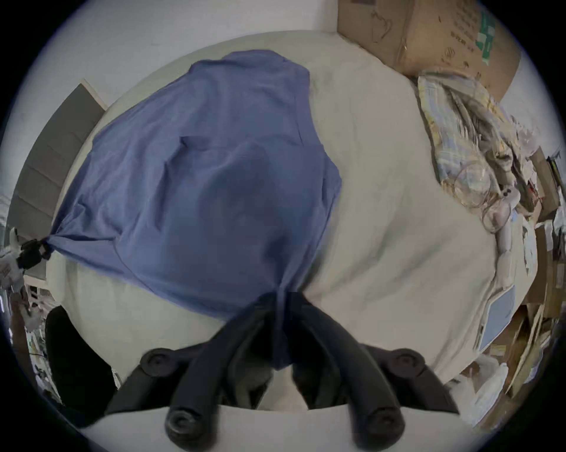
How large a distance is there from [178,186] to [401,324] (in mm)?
261

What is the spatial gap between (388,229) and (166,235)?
8.32 inches

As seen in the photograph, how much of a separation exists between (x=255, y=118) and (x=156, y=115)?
0.198 m

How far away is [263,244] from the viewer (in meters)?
0.132

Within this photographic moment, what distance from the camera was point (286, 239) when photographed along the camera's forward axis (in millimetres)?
132

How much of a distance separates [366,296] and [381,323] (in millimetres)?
30

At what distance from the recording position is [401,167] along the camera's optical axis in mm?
146

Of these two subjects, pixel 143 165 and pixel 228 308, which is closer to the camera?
pixel 228 308

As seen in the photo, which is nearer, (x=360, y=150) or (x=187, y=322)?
(x=187, y=322)

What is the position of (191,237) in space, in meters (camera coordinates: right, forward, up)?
(-0.085, 0.140, -0.010)

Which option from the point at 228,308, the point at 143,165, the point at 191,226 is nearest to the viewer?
the point at 228,308

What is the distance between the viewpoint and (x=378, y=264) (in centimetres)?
12.2

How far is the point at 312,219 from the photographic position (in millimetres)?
132

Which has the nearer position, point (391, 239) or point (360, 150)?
point (391, 239)

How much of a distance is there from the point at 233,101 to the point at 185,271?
22.7cm

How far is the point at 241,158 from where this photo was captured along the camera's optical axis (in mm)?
159

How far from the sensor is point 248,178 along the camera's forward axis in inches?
6.03

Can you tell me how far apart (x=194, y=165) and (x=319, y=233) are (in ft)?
0.507

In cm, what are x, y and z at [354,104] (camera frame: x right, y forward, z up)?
(9.9, 17.9, 17.1)

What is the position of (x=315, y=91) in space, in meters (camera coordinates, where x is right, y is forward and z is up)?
(0.048, 0.191, 0.197)

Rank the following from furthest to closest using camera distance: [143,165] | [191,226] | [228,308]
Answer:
[143,165] → [191,226] → [228,308]

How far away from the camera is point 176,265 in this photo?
0.433 feet

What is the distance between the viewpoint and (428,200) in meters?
0.133
